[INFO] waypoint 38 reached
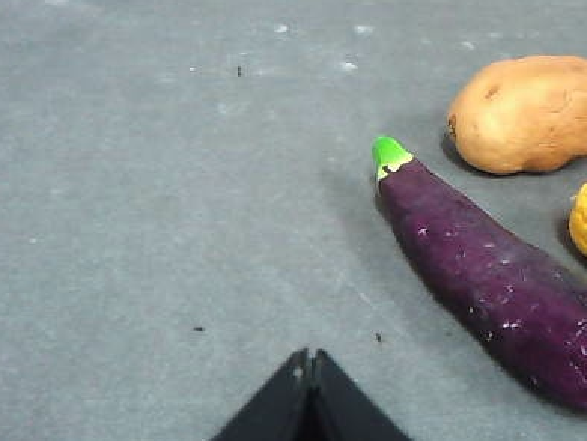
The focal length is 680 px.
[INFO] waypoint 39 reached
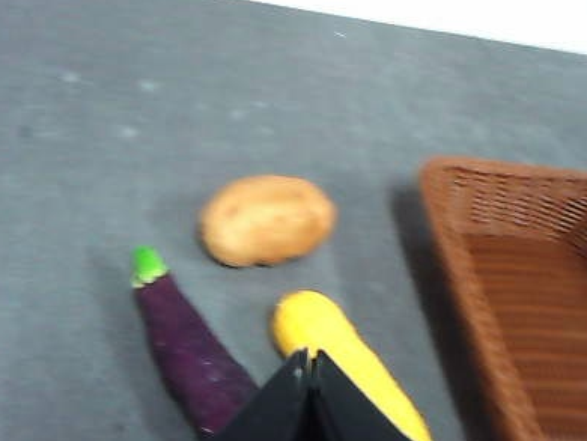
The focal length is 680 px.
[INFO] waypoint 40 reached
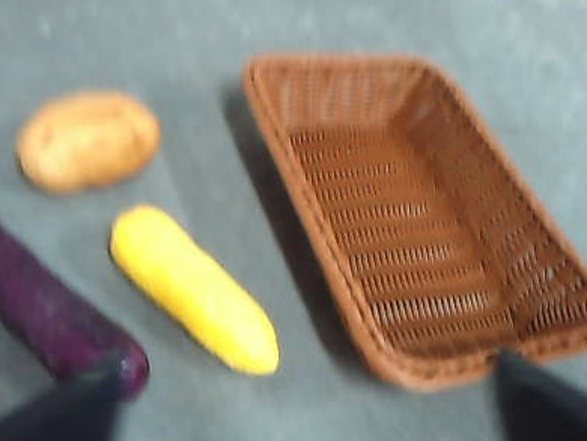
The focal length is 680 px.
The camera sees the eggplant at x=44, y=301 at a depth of 0.373 m.
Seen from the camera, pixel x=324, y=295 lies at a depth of 0.473 m.
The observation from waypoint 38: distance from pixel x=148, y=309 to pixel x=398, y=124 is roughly 0.204 m
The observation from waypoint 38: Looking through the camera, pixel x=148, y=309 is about 0.282 m away.
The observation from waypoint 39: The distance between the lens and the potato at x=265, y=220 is 0.451 m.
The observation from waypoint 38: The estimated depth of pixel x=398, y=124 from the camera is 0.413 m.
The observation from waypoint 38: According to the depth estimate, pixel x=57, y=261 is 0.306 m from the camera.
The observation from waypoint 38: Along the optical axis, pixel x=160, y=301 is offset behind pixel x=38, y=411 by 0.045 m.
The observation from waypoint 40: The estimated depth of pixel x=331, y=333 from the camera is 0.454 m.
